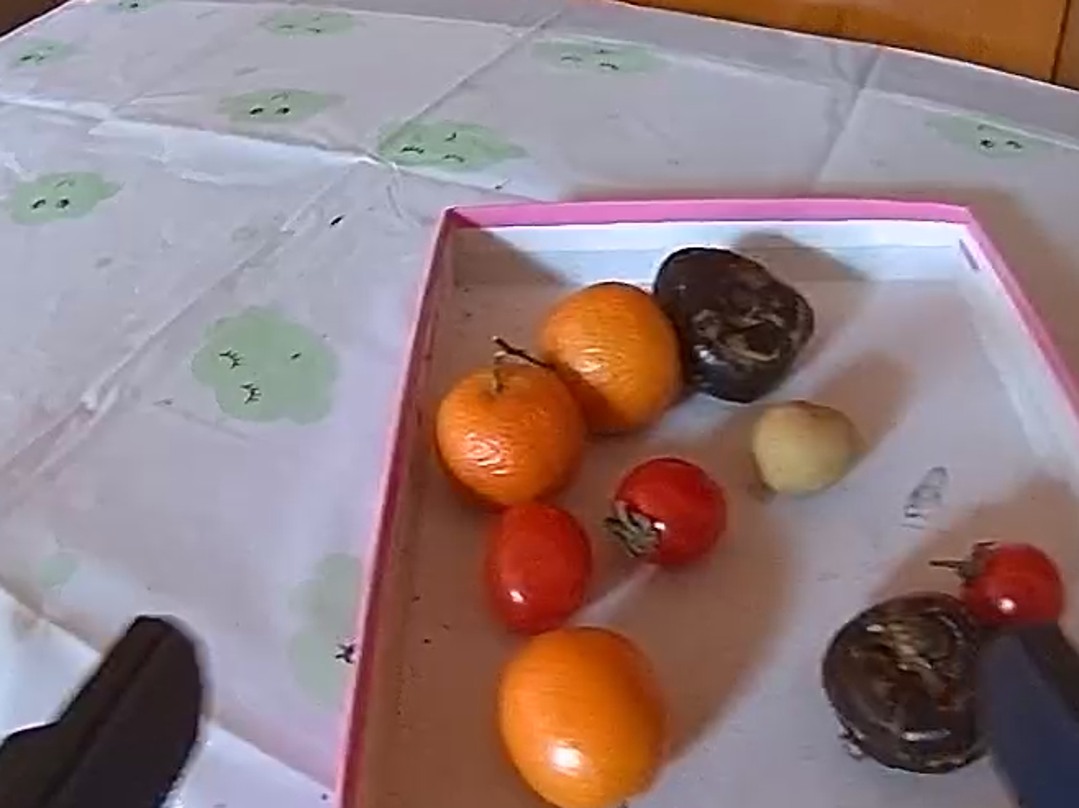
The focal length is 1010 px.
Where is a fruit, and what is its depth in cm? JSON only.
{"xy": [576, 692], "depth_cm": 19.0}
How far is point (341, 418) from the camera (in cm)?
30.5
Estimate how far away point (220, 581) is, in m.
0.251
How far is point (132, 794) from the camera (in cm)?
8.6
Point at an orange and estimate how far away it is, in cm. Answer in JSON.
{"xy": [612, 343], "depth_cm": 27.6}
